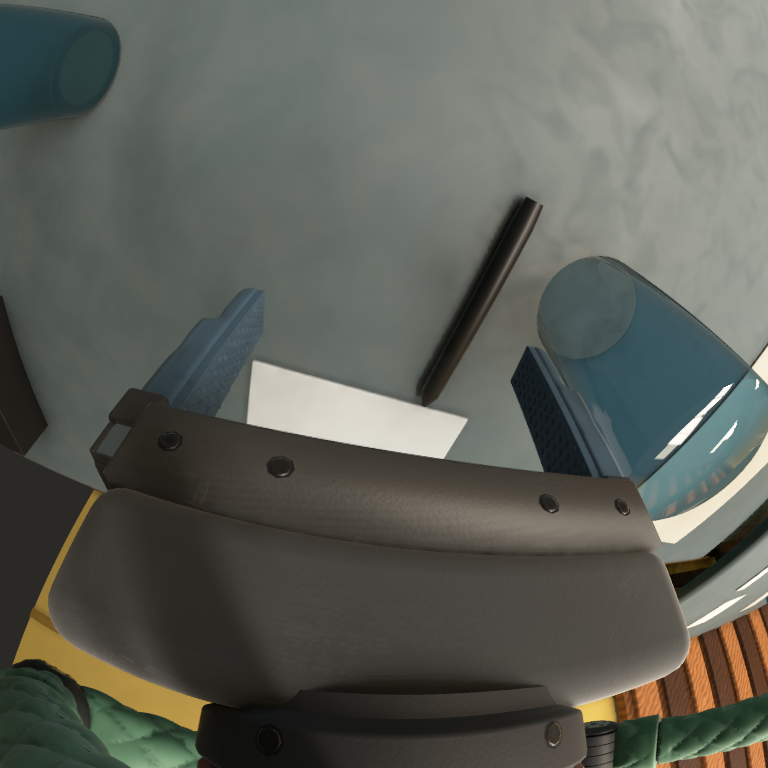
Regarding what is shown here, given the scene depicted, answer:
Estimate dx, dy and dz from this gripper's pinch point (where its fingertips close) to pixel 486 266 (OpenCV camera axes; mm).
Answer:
(50, -44, 36)

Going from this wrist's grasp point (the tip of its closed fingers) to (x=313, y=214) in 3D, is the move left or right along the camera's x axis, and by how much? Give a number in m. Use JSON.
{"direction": "left", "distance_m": 0.041}

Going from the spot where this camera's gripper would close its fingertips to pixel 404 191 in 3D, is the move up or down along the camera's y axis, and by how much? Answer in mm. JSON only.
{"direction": "up", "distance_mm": 76}

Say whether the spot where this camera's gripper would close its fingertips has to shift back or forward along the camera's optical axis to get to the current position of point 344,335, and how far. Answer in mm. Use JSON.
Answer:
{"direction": "forward", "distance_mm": 66}

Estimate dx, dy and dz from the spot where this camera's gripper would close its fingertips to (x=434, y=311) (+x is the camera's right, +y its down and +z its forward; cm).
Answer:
(2.3, -2.2, 5.4)

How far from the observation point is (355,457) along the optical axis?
2.55 inches

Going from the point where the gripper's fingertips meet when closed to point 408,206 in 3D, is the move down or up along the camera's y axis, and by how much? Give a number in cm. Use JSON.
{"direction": "up", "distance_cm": 6.9}

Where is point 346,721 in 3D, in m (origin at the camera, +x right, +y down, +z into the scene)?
(-0.004, 0.036, 0.028)

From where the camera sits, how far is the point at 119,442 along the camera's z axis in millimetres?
65

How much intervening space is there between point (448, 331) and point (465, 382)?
4.0 cm

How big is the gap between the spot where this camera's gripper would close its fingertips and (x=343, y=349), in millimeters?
78

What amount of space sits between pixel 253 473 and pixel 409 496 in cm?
2.6

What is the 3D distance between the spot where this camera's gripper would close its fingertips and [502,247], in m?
0.08

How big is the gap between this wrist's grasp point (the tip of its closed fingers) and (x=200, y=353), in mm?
80

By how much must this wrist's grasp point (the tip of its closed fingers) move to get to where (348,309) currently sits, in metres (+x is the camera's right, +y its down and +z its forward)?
(-0.025, -0.023, 0.055)

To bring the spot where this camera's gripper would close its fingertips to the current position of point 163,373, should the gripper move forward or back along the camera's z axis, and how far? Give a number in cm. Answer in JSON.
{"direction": "back", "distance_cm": 6.4}

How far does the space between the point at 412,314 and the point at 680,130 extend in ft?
0.65

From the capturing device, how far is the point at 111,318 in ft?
0.69

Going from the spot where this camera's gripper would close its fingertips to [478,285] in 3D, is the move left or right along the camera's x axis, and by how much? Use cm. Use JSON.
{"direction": "right", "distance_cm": 4.5}

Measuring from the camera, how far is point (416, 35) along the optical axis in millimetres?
117
